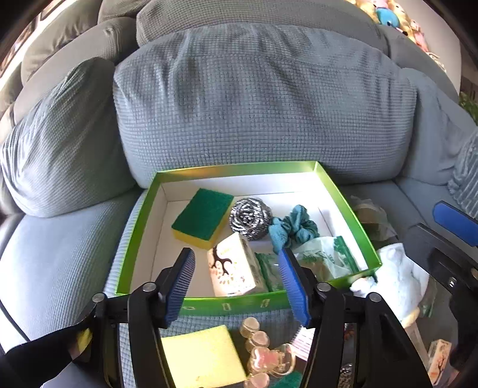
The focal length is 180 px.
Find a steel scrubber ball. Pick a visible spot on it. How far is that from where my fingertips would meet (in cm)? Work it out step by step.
Where the fingertips would meet: pixel (237, 251), depth ≈ 13.1 cm
Steel scrubber ball: pixel (251, 217), depth ≈ 23.9 cm
Ahead = object depth - fingertip depth = 23.9 - 13.1 = 10.8 cm
Right of the fingertips ≈ 1.8 cm
Down from the fingertips ≈ -1.7 cm
Straight-line distance = sqrt(ahead^2 + right^2 + down^2) = sqrt(10.8^2 + 1.8^2 + (-1.7)^2) = 11.1 cm
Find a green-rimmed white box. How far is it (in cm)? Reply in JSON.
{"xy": [284, 185], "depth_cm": 31.7}
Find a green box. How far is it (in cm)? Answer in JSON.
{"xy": [249, 173], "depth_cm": 29.7}
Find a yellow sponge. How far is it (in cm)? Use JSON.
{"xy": [201, 358], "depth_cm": 12.3}
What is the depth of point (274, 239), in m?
0.219
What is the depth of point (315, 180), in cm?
29.7
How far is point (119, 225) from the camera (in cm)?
31.0
